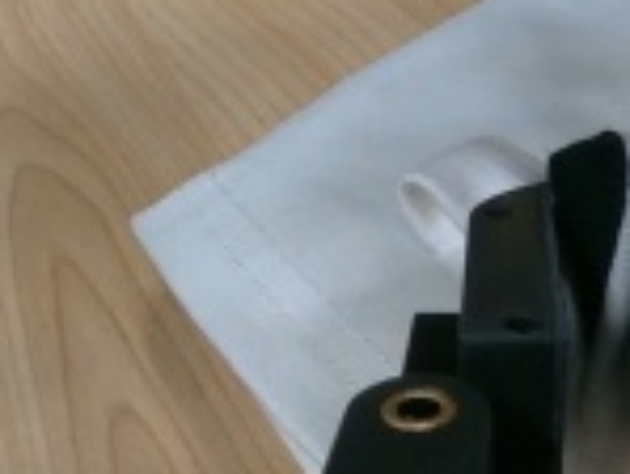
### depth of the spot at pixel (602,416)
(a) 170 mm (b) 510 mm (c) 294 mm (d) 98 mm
(d) 98 mm

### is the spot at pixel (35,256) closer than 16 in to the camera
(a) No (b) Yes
(b) Yes

